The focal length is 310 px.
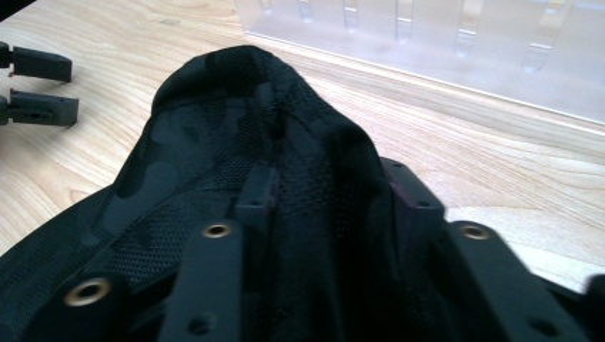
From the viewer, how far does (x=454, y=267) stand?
0.206 feet

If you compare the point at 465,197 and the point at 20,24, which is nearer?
the point at 465,197

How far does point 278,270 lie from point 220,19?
0.307m

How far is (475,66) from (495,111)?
33mm

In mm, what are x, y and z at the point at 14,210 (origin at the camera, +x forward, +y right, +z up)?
(216, -201, -28)

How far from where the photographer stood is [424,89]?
0.720ft

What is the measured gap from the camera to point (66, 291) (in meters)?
0.056

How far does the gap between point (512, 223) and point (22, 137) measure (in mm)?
363

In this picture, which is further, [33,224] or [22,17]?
[22,17]

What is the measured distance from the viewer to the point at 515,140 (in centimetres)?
18.6

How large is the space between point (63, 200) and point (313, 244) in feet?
0.710

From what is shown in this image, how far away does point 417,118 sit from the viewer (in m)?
0.206

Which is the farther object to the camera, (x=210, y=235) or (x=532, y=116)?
(x=532, y=116)

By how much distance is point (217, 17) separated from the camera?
31.5 centimetres

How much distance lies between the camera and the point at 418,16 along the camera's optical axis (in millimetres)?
189

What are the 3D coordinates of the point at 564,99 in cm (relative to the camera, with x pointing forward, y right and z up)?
(18.0, 15.3, 4.2)

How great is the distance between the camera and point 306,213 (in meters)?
0.082
